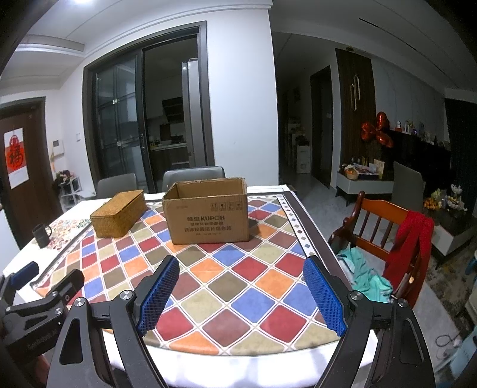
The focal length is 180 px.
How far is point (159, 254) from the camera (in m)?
0.480
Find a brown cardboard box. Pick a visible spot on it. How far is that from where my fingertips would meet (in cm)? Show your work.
Where the fingertips would meet: at (242, 256), depth ~ 12.9 cm
Brown cardboard box: at (209, 210), depth ~ 47.4 cm
Ahead = object depth - fingertip depth = 47.4 - 12.9 = 34.5 cm
Right of the fingertips ~ -8.4 cm
Down from the fingertips ~ -2.3 cm
Total distance = sqrt(ahead**2 + right**2 + down**2) = sqrt(34.5**2 + (-8.4)**2 + (-2.3)**2) = 35.6 cm
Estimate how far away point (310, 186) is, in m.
2.999
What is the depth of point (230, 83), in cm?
134.4
